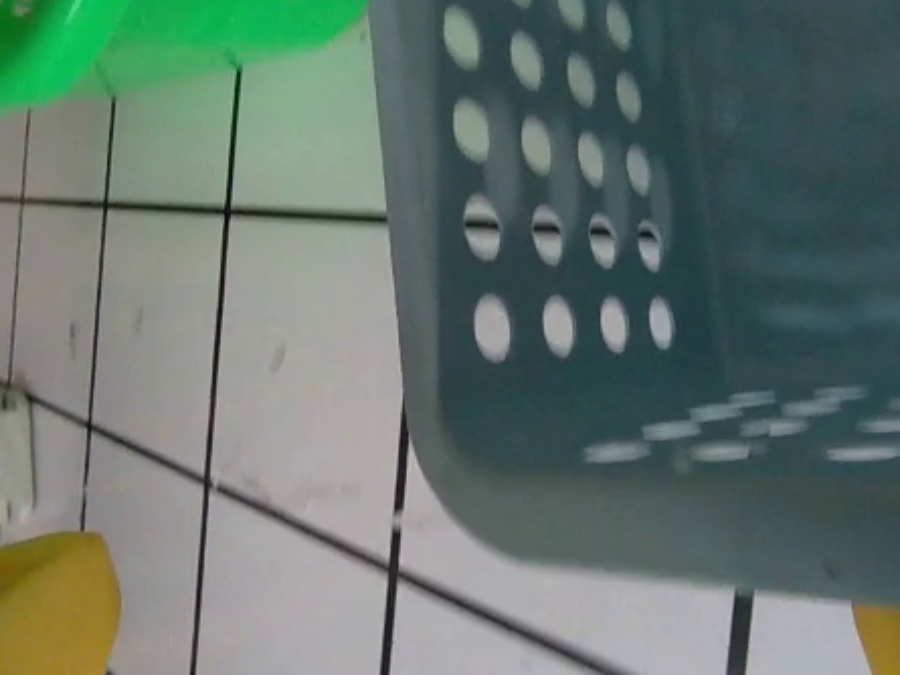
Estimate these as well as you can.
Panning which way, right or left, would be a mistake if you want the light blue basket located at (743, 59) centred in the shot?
Left.

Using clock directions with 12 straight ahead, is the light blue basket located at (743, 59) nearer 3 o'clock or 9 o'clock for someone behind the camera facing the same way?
3 o'clock.

